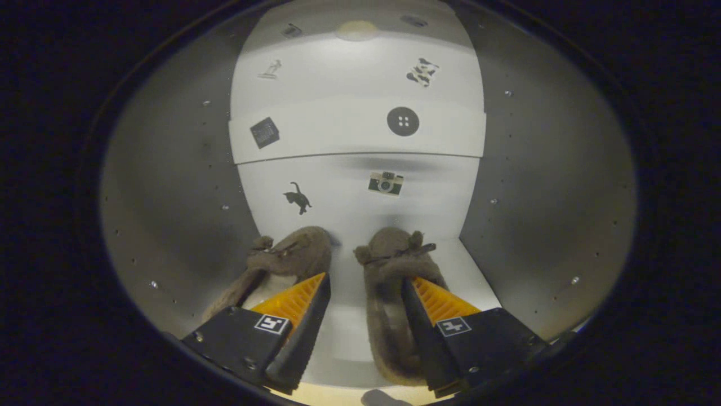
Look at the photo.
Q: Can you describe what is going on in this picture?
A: A gripper with two black and orange jaws is reaching toward a pair of fuzzy brown slippers. They are on a white surface decorated with small dark pictures, with grey walls on both sides.
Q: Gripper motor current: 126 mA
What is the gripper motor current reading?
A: 126 mA
Q: Range to the point at (264, 132)? (in meters)
A: 0.187
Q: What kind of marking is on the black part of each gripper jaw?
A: A black-and-white square tag
Q: How far does the camera sit from the button at (404, 121)? (in meters)
A: 0.190
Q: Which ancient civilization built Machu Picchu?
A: The Inca
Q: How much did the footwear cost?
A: Can't tell from the photo
Q: Work out whether the spot at pixel (430, 159) or the spot at pixel (357, 265) is the more distant one.
A: spot at pixel (357, 265)
Q: What depth would a depth sensor at the camera report for the cat at (296, 198)? (in meters)
A: 0.241
